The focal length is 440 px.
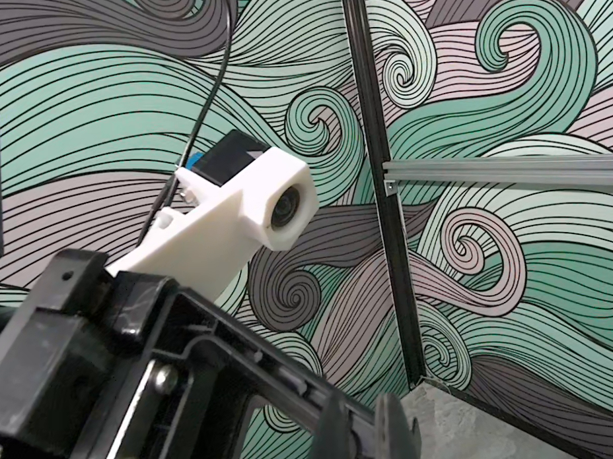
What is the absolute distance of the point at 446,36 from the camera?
636 mm

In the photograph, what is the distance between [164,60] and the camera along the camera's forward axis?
61.4cm

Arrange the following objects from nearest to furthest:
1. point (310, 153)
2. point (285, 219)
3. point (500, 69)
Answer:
point (285, 219), point (500, 69), point (310, 153)

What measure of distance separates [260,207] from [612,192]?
1.693 ft

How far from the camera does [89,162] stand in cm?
57.9

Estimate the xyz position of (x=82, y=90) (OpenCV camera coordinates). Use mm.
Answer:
(-272, -164, 566)

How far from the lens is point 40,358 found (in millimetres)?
121

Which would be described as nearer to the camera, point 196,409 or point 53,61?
point 196,409

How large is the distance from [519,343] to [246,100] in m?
0.55

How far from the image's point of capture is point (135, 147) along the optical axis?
1.984 feet

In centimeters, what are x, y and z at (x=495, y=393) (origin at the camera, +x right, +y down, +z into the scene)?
(31.9, 25.1, 75.0)

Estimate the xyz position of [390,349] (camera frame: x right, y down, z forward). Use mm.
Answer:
(168, 210, 878)

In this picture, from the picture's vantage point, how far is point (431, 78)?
67.8 centimetres

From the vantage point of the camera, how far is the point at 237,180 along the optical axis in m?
0.19

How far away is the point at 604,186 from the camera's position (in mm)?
519

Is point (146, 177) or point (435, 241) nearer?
point (146, 177)

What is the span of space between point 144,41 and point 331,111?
12.39 inches

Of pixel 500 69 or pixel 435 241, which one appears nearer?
pixel 500 69

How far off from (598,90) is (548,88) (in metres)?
0.06

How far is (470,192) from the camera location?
2.250ft

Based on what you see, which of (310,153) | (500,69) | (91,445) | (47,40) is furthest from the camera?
(310,153)

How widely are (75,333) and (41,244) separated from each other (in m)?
0.50

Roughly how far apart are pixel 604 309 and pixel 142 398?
0.62 m
